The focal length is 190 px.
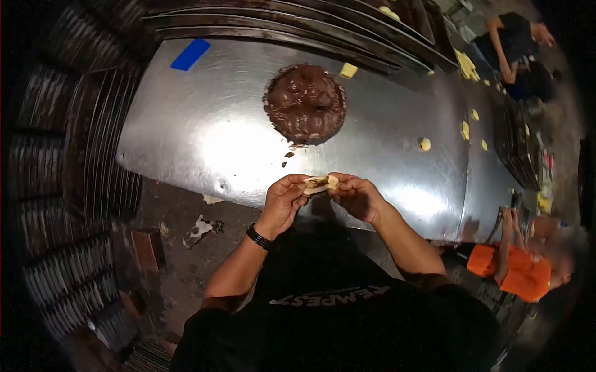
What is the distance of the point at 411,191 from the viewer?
0.49 metres

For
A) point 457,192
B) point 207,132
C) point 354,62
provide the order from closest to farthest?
point 207,132 → point 354,62 → point 457,192

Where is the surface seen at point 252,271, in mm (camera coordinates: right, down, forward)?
(-94, 170, 327)

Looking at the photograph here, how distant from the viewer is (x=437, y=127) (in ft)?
1.66

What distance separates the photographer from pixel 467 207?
0.54 meters

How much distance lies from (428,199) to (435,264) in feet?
0.90

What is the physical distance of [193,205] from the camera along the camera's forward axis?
114.2 centimetres

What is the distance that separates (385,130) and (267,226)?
397 millimetres

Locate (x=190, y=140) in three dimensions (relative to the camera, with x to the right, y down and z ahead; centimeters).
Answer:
(-27.6, -10.4, 41.3)

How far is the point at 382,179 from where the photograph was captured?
47.5 centimetres

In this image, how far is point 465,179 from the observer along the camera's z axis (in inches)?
21.15

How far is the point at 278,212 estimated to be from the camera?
33.8 cm

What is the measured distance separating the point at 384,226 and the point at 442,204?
35.3 cm

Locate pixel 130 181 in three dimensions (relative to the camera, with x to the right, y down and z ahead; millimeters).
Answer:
(-1170, -7, 912)

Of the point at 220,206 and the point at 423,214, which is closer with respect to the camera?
the point at 423,214

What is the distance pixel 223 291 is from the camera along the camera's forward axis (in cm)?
29.7

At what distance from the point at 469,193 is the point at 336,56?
27.86 inches

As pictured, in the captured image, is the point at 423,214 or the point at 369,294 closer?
the point at 369,294

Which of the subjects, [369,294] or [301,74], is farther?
[301,74]

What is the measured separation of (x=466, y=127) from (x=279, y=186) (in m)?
0.76

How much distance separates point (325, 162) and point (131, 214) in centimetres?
143.9

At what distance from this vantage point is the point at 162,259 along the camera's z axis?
1066 millimetres

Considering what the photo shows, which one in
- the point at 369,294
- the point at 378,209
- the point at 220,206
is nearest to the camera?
the point at 369,294
